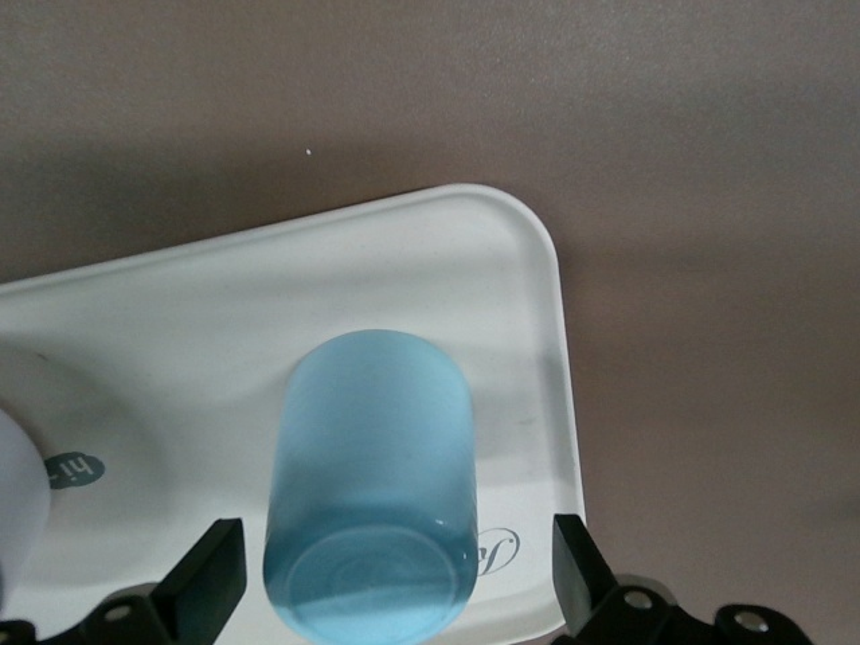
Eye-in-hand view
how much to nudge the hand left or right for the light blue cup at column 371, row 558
5 millimeters to the left

